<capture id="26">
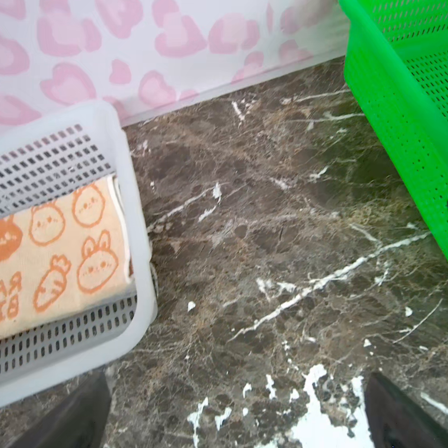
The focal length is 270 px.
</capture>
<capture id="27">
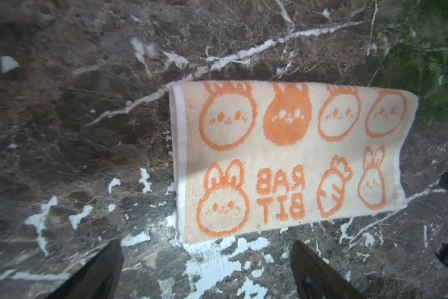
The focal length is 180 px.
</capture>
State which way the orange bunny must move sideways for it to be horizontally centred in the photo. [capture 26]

right

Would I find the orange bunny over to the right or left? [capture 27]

right

